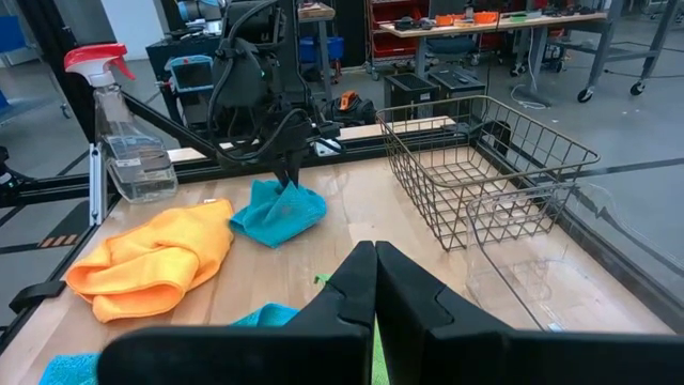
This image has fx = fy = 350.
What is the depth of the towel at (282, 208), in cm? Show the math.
Actual span ≈ 9.8 cm
Opposite edges: (263, 244), (295, 184)
Span in the image = √((295 − 263)² + (244 − 184)²) = 68 px
Distance = focal length × actual span ÷ span in the image = 350 × 9.8 ÷ 68 = 50.4 cm
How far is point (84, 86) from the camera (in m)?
0.567
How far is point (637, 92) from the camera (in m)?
3.236
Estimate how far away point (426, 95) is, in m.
2.217
